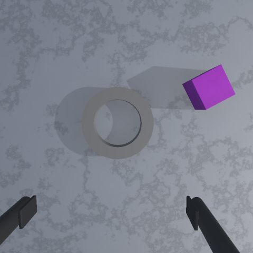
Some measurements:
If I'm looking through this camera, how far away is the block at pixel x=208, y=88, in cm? 31.8 cm
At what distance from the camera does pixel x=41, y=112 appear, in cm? 36.4 cm
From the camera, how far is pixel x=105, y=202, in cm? 37.7 cm
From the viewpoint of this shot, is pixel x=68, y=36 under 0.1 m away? No
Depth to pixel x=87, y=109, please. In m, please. 0.341 m
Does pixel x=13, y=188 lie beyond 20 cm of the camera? Yes
